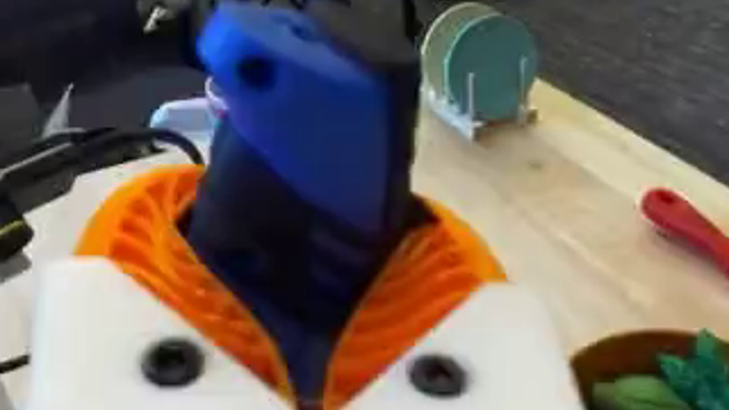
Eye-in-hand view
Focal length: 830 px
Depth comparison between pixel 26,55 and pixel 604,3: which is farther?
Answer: Pixel 604,3
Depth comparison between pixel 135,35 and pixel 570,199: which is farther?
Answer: Pixel 135,35
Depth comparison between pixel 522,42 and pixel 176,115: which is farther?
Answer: Pixel 176,115
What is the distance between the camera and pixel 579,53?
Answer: 3.39 metres
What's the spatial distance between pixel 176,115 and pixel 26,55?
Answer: 1.12 metres
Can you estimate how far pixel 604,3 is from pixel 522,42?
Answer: 3.14 metres
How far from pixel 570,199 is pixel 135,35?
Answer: 1.60 metres
